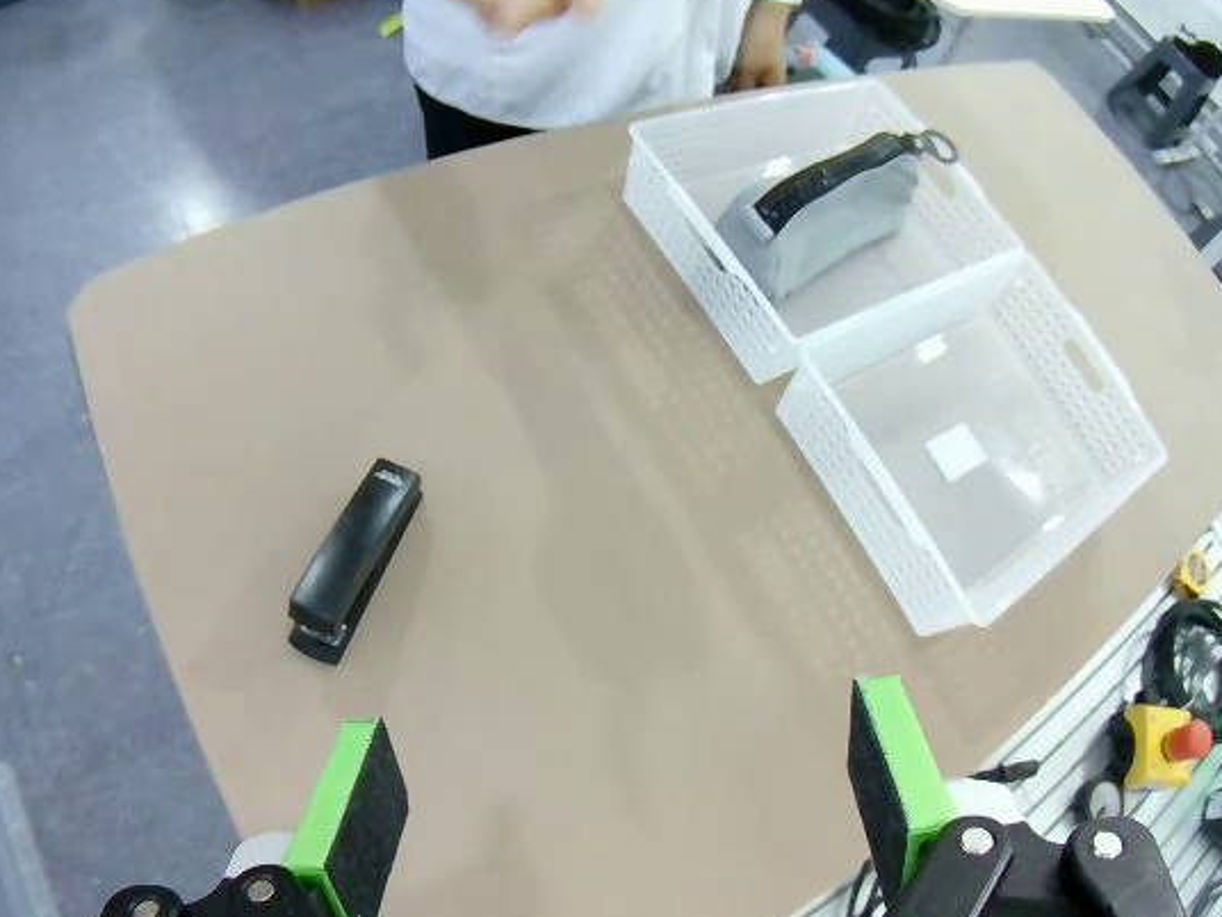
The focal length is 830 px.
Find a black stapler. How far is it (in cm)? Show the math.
Position in the image: (356, 562)
Opposite edges: (303, 651), (397, 466)
Size in the image = sqrt((397 - 303)^2 + (651 - 466)^2) = 208 px
True size: about 11.9 cm
Depth = focal length * true size / size in the image = 830 * 11.9 / 208 = 47.5 cm
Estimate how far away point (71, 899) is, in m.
1.10
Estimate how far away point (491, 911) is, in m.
0.42
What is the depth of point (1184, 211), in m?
2.37
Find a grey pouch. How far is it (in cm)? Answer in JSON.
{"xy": [833, 213], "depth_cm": 59.9}
